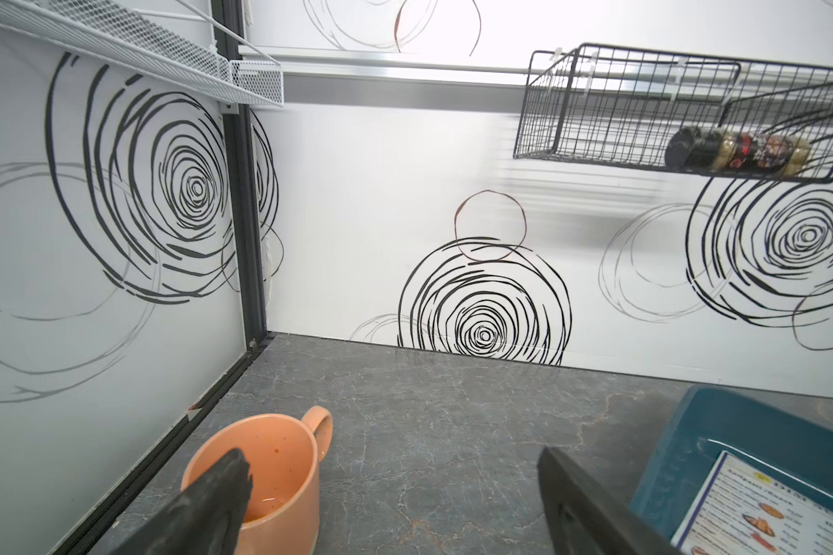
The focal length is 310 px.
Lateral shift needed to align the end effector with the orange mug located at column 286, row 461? 9.0 centimetres left
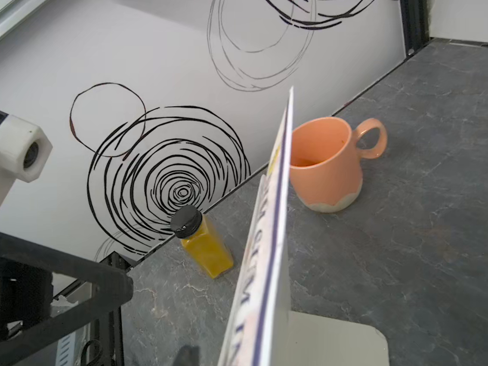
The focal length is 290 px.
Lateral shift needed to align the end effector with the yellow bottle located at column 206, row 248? 1.2 centimetres left
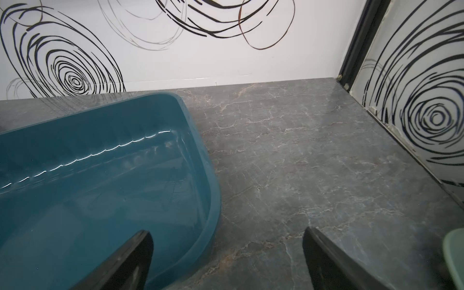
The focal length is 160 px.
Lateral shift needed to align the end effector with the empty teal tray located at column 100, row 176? 18.7 centimetres left
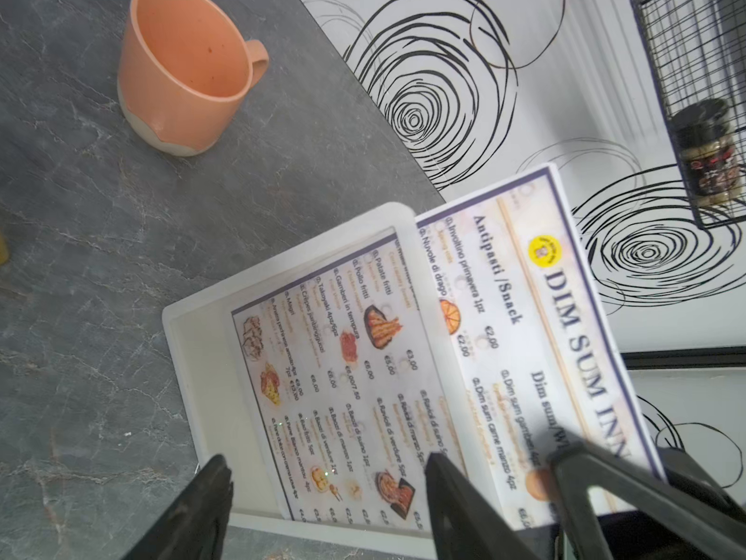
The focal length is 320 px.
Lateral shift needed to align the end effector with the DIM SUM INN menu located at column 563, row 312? 9.9 centimetres right
